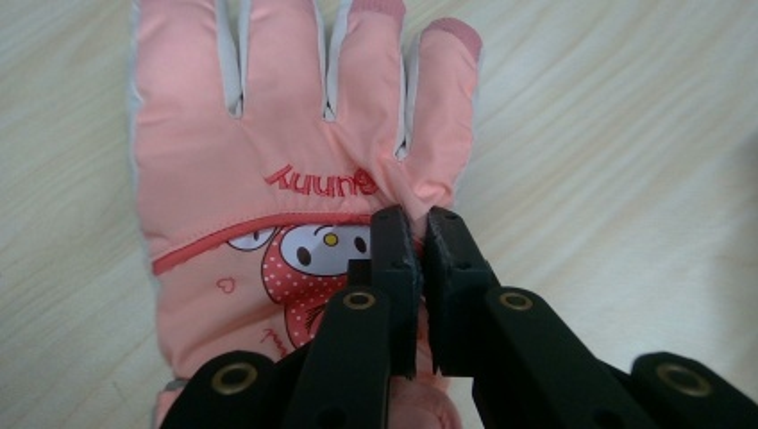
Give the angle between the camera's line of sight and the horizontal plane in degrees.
75 degrees

